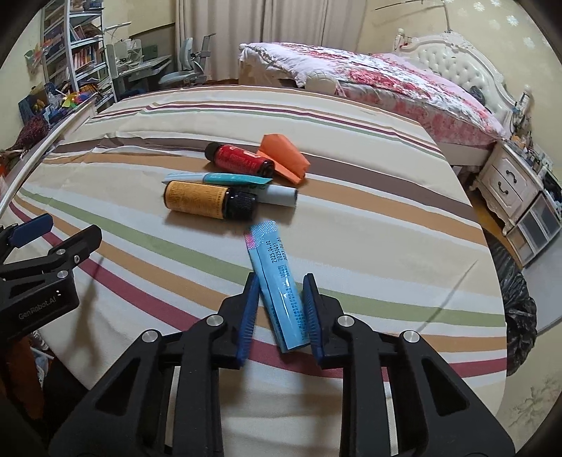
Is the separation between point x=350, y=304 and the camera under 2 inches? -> no
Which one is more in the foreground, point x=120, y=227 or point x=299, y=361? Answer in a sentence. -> In the depth comparison of point x=120, y=227 and point x=299, y=361, the closer one is point x=299, y=361.
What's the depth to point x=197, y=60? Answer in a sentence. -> From the lens, point x=197, y=60 is about 64.3 inches away.
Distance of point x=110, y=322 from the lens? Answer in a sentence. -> The estimated depth of point x=110, y=322 from the camera is 3.9 inches.
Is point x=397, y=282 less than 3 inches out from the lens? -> no
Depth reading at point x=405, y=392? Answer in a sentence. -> The camera is separated from point x=405, y=392 by 1.8 inches.
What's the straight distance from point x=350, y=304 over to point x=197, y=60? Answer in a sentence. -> Point x=350, y=304 and point x=197, y=60 sit about 98.3 inches from each other.
